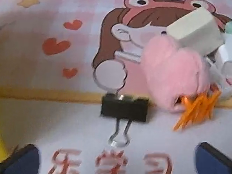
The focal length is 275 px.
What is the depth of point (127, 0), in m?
0.41
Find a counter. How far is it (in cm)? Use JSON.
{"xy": [82, 3], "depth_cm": 40.0}
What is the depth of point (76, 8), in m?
0.39
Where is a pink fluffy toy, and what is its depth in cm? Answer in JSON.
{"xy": [173, 72], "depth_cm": 22.8}
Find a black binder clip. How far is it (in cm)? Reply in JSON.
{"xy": [124, 108], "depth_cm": 24.4}
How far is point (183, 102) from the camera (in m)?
0.23
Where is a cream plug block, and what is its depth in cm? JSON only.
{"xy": [195, 29], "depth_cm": 27.8}
